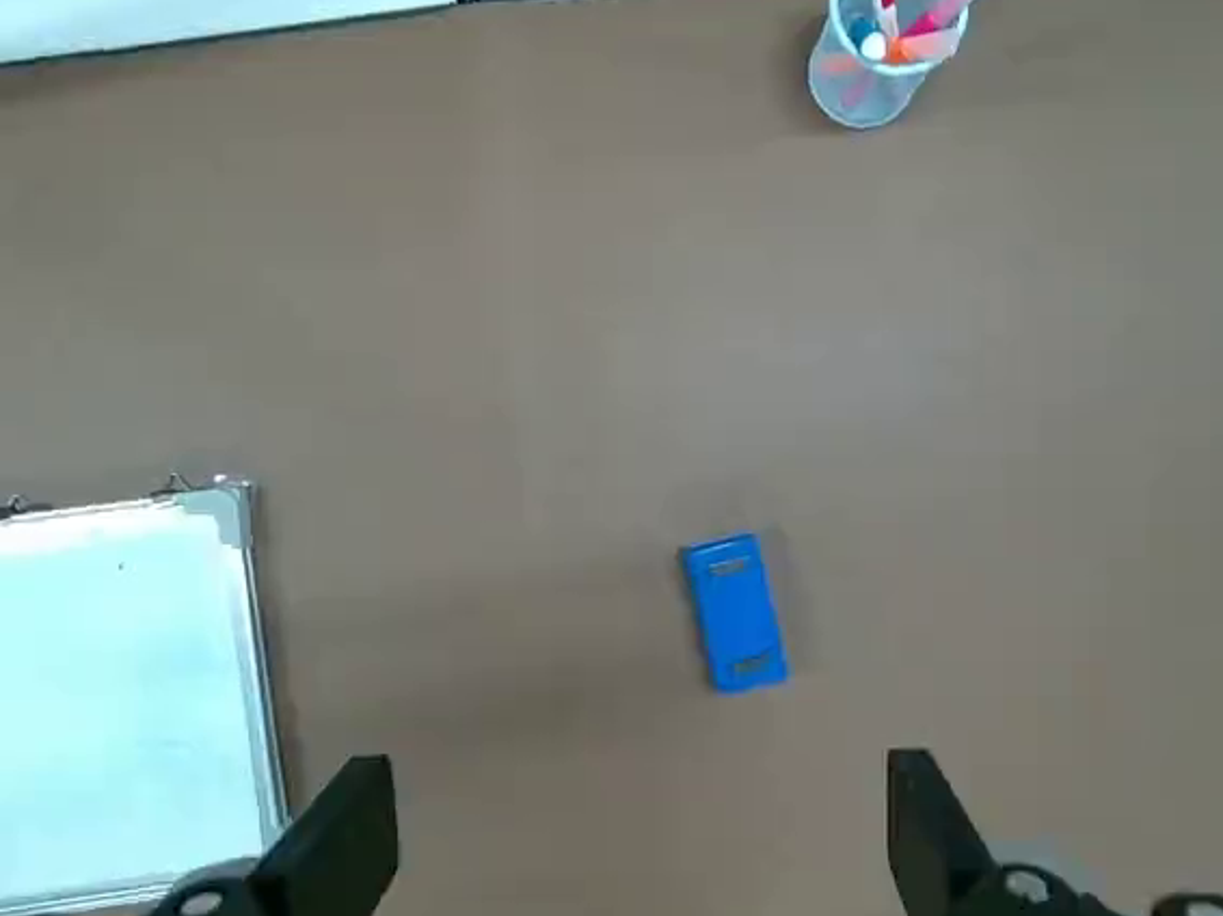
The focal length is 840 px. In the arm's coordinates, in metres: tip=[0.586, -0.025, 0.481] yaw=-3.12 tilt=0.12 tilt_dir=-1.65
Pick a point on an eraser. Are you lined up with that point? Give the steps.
Eraser: pixel (733, 614)
Going straight down, the gripper lands at: (678, 541)
Offset right in the picture ≈ 0.039 m
Offset up in the picture ≈ -0.050 m
Picture right, in the arm's axes = (cos(yaw), sin(yaw)) = (cos(-3.12), sin(-3.12)) = (-1.000, -0.022)
Picture up, in the arm's axes = (-sin(yaw), cos(yaw)) = (0.022, -1.000)
Move = offset right · picture right + offset up · picture up = 0.039 · (-1.000, -0.022) + (-0.050) · (0.022, -1.000) = (-0.040, 0.049) m
New position = tip + move = (0.586, -0.025) + (-0.040, 0.049) = (0.546, 0.024) m
Length of the move = √((-0.040)² + 0.049²) = 0.063 m
Lined up (within 0.02 m)? 0.063 ≥ 0.02, so no
